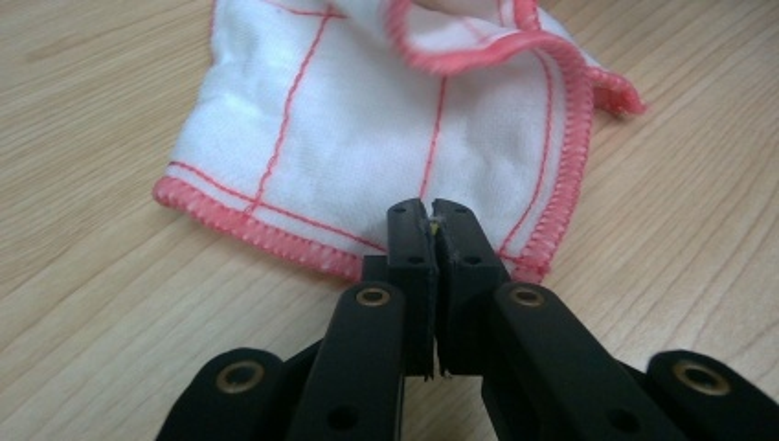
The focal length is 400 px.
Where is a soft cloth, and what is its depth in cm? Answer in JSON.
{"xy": [377, 103], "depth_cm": 12.3}
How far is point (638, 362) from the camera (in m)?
0.10
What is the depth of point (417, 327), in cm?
7.7
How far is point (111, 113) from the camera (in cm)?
14.1
